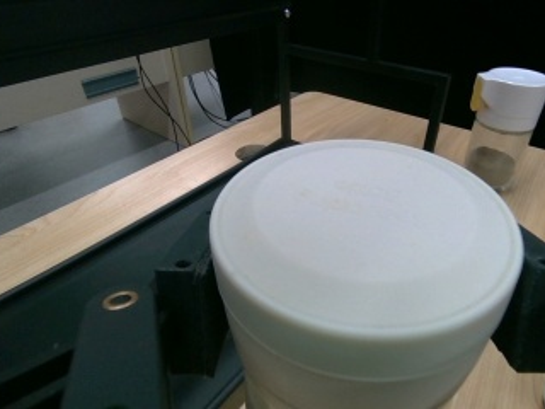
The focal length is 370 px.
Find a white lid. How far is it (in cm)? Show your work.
Pixel: (367, 246)
Opposite edges: (213, 259), (522, 259)
Size in the image = 522 - 213 = 309 px
Physical size ≈ 5.5 cm
Distance = focal length · physical size / size in the image = 370 · 5.5 / 309 = 6.6 cm
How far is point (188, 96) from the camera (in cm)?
193.9
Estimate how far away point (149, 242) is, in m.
0.339
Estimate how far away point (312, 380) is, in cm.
6.0
